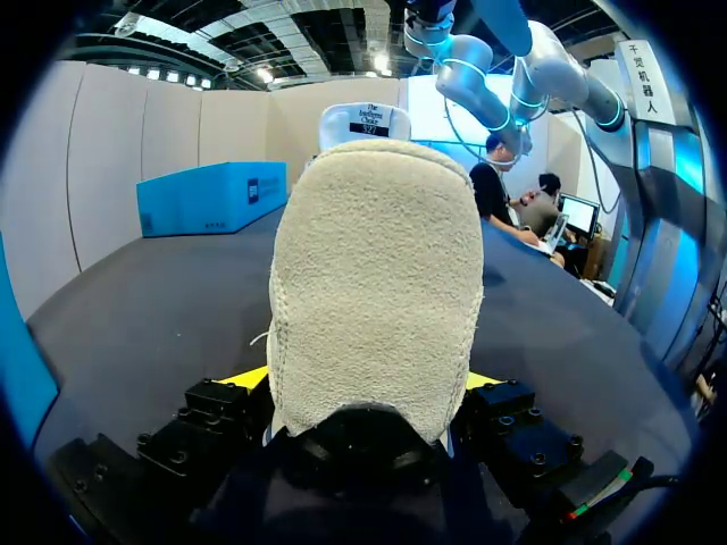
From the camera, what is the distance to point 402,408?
0.184 ft

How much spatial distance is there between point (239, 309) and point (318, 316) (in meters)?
0.174

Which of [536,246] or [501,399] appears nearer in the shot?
[501,399]

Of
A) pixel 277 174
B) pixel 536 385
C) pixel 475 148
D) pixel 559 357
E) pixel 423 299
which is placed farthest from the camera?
pixel 475 148

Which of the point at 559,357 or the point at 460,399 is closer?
the point at 460,399

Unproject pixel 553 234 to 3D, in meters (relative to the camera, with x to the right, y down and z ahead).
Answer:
(1.181, -0.269, 1.107)

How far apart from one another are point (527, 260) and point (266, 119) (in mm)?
2938

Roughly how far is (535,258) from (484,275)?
0.202 m

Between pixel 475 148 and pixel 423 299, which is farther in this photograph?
pixel 475 148

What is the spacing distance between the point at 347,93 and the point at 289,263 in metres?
2.635

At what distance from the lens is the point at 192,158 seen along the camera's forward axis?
1.784 m

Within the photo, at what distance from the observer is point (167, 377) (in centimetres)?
11.4

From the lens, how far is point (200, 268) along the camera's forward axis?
271 mm

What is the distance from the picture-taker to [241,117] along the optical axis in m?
1.973

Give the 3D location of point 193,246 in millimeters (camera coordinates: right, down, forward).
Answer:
(-296, -55, 347)

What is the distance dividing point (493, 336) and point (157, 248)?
1.802 ft

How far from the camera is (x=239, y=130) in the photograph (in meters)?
2.024

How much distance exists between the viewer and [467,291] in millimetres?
58

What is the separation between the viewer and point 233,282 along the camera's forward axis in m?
0.242

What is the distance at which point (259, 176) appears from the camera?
0.500 m

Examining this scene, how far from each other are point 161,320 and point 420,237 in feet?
0.769

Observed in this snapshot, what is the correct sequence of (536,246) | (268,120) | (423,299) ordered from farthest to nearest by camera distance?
(268,120) > (536,246) > (423,299)

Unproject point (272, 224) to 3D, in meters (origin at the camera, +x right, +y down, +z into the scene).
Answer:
(-0.191, -0.116, 0.482)
